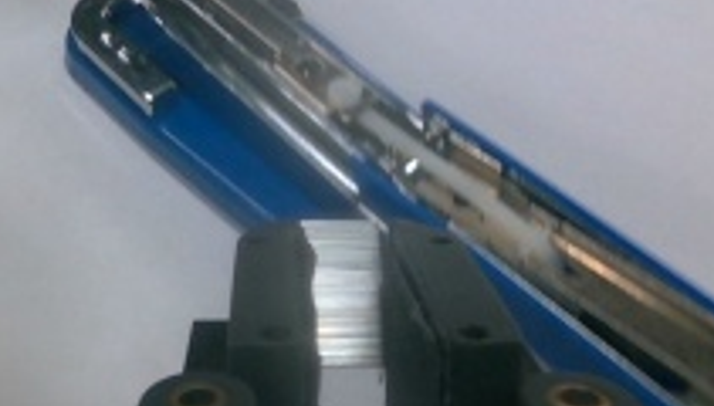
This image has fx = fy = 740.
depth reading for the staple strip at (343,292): 94 mm
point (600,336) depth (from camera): 133 mm
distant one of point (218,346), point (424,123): point (424,123)
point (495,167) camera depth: 153 mm
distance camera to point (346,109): 161 mm
